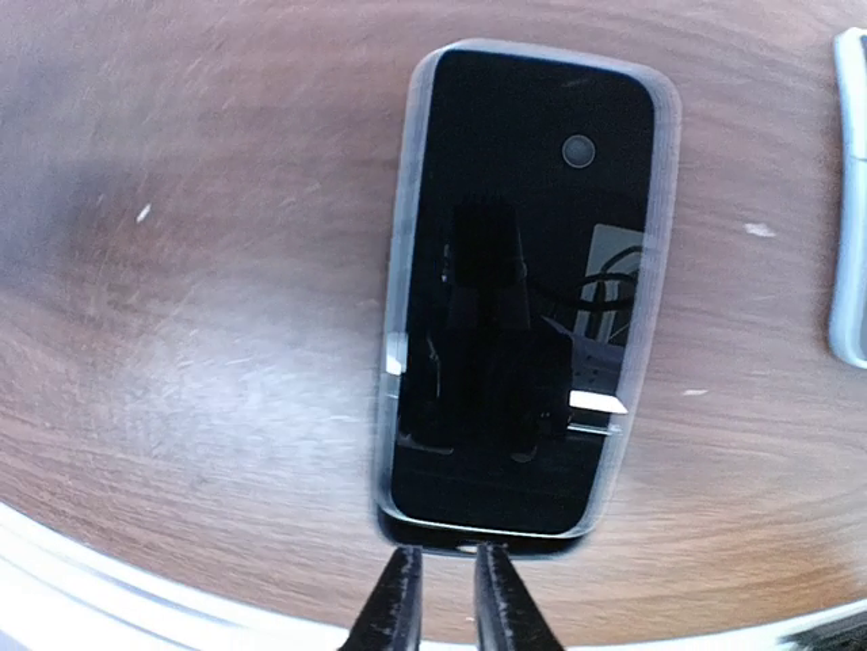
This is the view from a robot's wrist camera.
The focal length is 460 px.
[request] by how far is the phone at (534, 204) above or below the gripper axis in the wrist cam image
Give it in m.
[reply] up by 0.066m
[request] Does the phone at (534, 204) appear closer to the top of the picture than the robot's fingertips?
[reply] yes
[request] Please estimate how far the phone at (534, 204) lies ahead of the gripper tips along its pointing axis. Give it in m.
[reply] 0.077m
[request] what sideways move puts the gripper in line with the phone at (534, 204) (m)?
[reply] right by 0.027m
